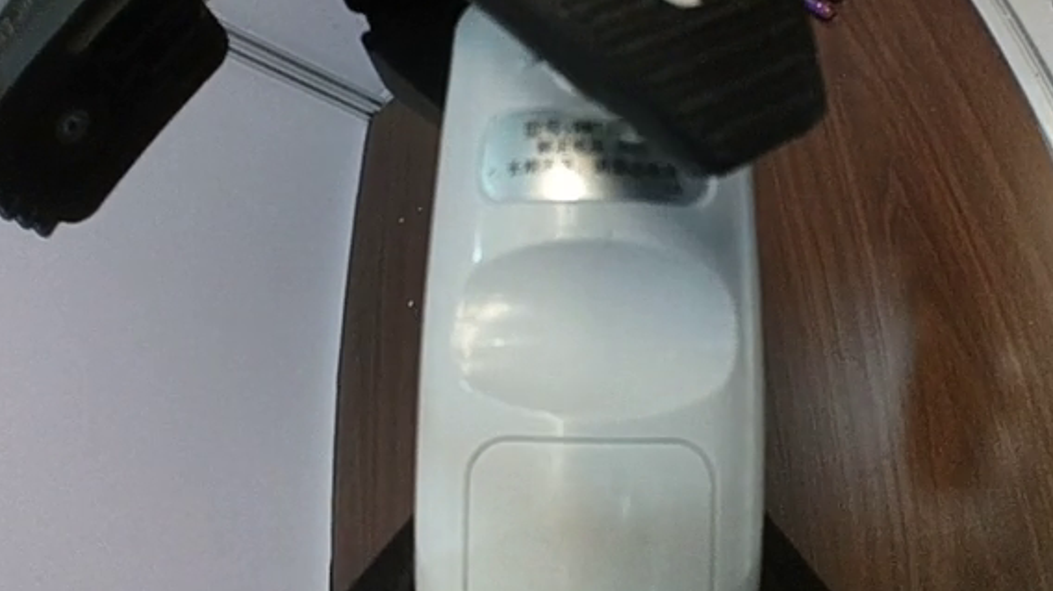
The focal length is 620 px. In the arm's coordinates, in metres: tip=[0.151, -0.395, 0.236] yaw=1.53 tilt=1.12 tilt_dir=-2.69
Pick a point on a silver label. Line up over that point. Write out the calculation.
Silver label: pixel (545, 154)
Where the gripper would land: (586, 542)
Error right in the image ≈ 0.029 m (measured parallel to the ground, though from here the point appears left of the landing spot)
Error up in the image ≈ 0.043 m
Image right, in the arm's axes = (cos(yaw), sin(yaw)) = (cos(1.53), sin(1.53)) = (0.041, 0.999)
Image up, in the arm's axes = (-sin(yaw), cos(yaw)) = (-0.999, 0.041)
Move = error right × image right + error up × image up = 0.029 × (0.041, 0.999) + 0.043 × (-0.999, 0.041) = (-0.042, 0.031) m
New position = tip + move = (0.151, -0.395) + (-0.042, 0.031) = (0.109, -0.364) m
Length of the move = √((-0.042)² + 0.031²) = 0.052 m
Lined up before the move (within 0.02 m)? 0.052 ≥ 0.02, so no
